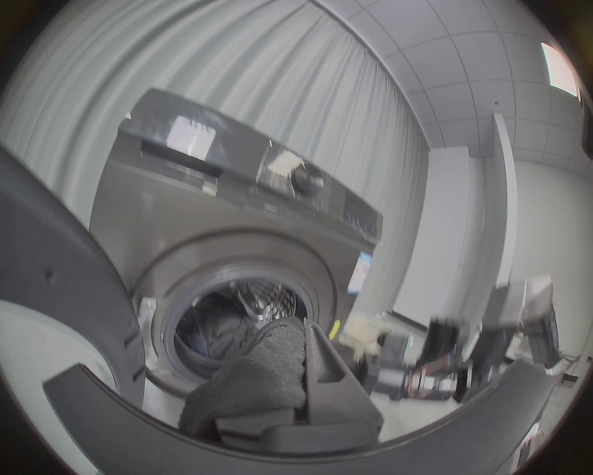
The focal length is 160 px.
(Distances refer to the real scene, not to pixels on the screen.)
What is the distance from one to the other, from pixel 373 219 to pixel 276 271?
28.6 cm

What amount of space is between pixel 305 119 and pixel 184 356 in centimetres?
115.3

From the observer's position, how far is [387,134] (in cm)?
129.2

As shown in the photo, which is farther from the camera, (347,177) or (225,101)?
(347,177)

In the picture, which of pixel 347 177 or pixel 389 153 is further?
pixel 389 153

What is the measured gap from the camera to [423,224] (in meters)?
2.022

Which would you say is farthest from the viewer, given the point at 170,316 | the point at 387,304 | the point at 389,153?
the point at 387,304

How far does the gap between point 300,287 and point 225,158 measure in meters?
0.261

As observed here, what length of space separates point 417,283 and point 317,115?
7.881 feet

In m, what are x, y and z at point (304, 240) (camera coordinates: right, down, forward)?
(0.017, 0.007, 0.292)

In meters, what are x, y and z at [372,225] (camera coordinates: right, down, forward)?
(0.203, -0.030, 0.393)

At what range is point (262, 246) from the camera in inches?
10.26

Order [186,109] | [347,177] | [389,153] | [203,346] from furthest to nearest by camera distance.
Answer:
[389,153] > [347,177] > [203,346] > [186,109]

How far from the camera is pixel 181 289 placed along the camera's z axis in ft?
0.671

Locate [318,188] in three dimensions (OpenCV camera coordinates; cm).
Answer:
(4.0, -8.3, 27.0)

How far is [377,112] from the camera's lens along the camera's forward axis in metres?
1.174

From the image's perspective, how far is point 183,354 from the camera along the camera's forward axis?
0.254 metres

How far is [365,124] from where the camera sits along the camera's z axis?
3.616 feet

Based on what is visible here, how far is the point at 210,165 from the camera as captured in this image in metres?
0.187

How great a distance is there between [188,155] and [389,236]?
5.752ft

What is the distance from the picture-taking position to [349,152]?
1.040 meters

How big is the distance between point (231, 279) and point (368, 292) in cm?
159.2
